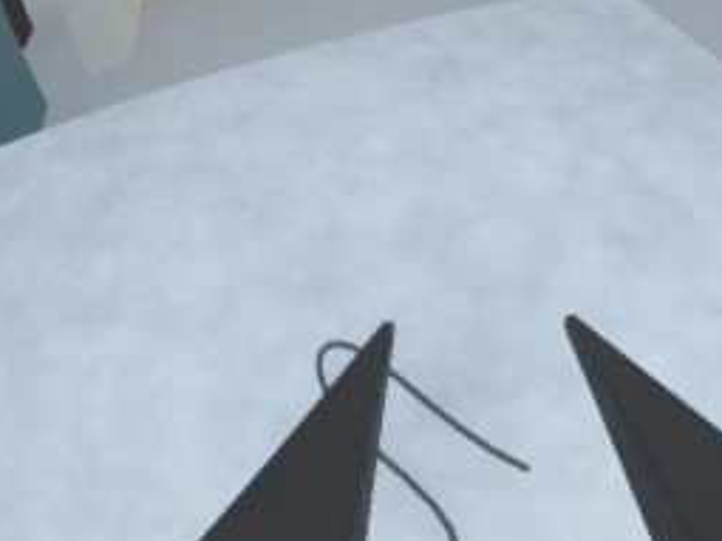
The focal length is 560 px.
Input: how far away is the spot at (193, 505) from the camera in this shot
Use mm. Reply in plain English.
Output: It's about 375 millimetres away.
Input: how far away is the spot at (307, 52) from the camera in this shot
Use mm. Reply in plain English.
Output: It's about 712 millimetres away.
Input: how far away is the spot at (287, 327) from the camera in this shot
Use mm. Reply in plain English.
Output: It's about 457 millimetres away.
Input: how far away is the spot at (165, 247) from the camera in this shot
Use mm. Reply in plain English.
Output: It's about 529 millimetres away.
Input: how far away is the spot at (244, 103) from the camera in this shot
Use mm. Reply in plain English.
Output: It's about 657 millimetres away.
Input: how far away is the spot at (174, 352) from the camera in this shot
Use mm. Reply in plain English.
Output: It's about 456 millimetres away.
